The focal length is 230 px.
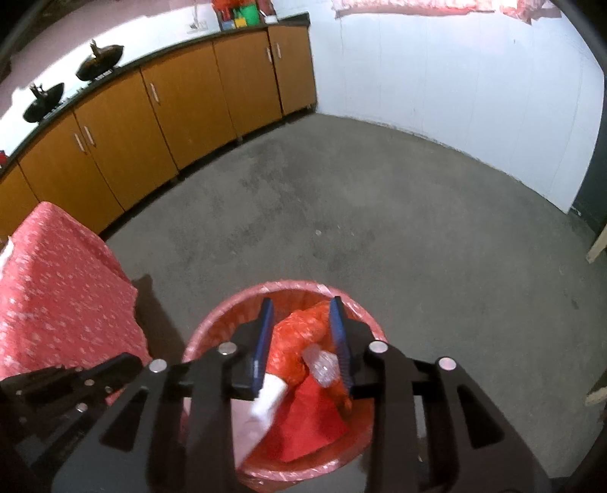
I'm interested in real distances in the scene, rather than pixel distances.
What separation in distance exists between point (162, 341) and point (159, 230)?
0.536 metres

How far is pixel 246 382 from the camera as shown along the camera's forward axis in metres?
0.062

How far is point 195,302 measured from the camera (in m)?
0.642

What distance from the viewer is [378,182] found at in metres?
0.902

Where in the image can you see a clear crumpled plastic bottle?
(323, 366)

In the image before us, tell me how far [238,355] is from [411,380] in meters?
0.060

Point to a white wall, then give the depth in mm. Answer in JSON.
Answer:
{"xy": [455, 95], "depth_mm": 836}

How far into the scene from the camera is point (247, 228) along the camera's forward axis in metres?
0.823

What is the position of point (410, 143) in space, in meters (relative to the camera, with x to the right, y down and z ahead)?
(0.614, -0.587, 1.122)

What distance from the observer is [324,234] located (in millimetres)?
754

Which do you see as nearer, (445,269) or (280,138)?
(445,269)

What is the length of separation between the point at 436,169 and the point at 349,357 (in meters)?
1.146

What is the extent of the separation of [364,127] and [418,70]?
536 mm

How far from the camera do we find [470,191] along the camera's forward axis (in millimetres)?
810

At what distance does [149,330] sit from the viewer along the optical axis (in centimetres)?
58.7

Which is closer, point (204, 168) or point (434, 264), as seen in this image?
point (434, 264)

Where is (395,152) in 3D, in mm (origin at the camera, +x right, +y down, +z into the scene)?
(482, -491, 1064)

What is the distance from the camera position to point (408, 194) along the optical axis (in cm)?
83.4

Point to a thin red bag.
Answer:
[296, 333]

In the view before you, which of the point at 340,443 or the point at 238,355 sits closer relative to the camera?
the point at 238,355
